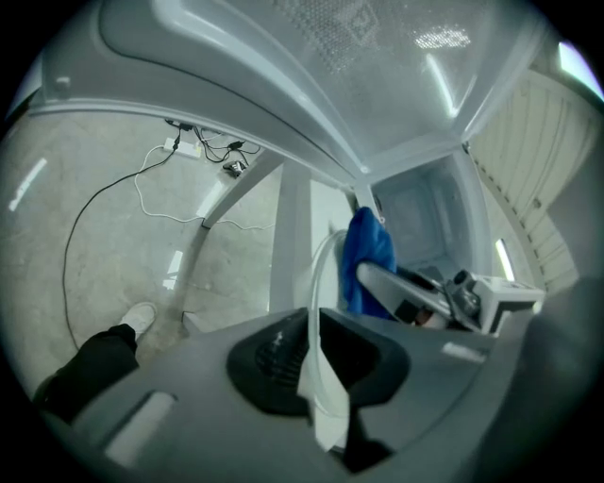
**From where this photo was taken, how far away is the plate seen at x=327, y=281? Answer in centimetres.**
approx. 14.4cm

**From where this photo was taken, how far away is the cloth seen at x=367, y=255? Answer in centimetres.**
approx. 14.1cm

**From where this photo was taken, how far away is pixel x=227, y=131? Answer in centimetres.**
approx. 6.9cm

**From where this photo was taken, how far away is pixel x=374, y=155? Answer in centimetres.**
approx. 17.6cm

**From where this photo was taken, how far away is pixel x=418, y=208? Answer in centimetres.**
approx. 40.7cm

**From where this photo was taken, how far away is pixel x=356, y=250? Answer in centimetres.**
approx. 15.1cm

